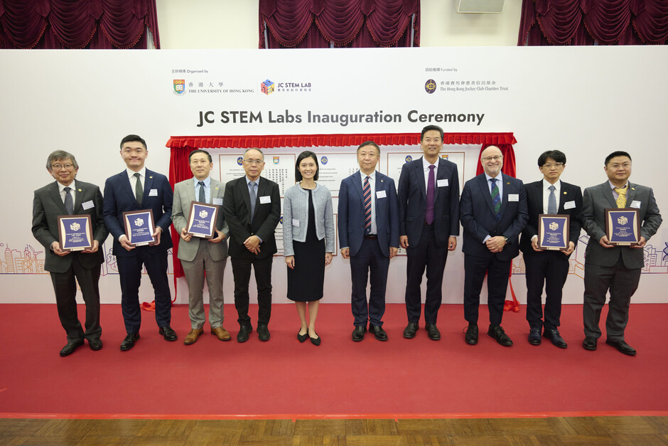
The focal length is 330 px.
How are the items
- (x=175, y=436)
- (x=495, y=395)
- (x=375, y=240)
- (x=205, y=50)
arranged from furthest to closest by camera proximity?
1. (x=205, y=50)
2. (x=375, y=240)
3. (x=495, y=395)
4. (x=175, y=436)

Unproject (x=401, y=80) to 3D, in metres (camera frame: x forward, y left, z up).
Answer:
(4.05, -0.83, 1.75)

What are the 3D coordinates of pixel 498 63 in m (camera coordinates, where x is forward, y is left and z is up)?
(4.01, -2.01, 1.94)

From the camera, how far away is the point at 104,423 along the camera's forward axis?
7.32 feet

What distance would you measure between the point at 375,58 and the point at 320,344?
336 cm

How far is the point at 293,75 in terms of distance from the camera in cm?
405

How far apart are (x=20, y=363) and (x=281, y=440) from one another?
266 centimetres

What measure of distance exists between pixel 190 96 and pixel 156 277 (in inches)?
89.1

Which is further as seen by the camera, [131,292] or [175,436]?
[131,292]

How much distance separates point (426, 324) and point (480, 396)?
3.30 feet

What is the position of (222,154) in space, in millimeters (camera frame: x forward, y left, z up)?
(4176, 1414, 867)

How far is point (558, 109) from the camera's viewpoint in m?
4.08

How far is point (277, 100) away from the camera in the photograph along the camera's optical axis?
409cm

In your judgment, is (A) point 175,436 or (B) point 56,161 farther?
(B) point 56,161

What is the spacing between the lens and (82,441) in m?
2.08

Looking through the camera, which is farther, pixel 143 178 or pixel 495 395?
pixel 143 178

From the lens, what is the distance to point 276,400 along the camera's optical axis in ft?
8.07

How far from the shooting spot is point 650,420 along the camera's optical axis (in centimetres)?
225

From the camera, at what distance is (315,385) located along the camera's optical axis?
2.62 m

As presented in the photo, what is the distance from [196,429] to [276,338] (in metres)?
1.28

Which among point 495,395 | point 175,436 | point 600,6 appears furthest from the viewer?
point 600,6

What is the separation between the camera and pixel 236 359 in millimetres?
3014

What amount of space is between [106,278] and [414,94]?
15.5 ft
